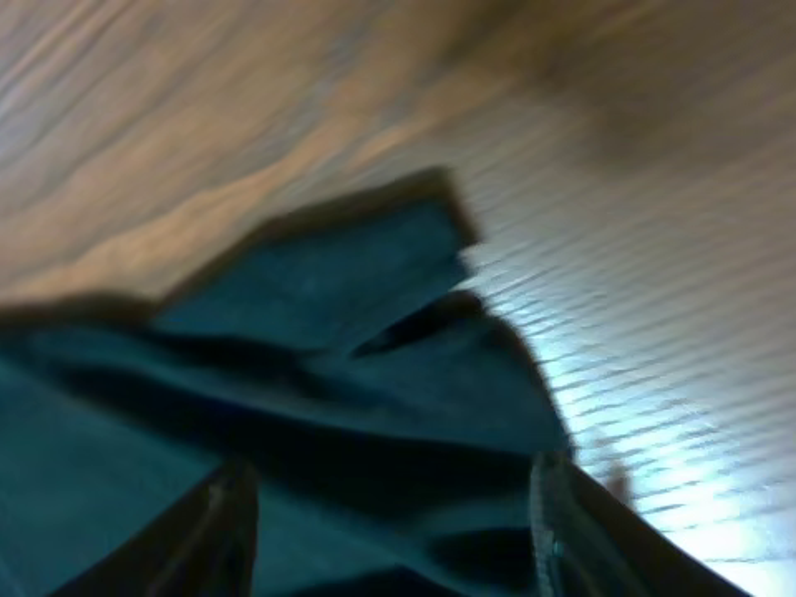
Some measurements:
The lateral correction needed for the navy garment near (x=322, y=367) is to the left.
Only counting the approach direction, the navy garment is forward of the fingertip plane by 0.081 m.
